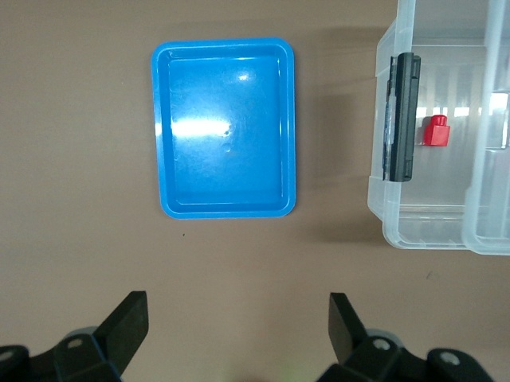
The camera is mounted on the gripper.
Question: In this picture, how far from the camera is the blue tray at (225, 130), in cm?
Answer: approximately 61.1 cm

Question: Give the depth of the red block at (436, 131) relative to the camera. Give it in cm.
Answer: approximately 56.6 cm

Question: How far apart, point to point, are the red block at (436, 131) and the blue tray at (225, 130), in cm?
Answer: approximately 39.7 cm

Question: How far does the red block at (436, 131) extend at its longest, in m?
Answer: approximately 0.057 m

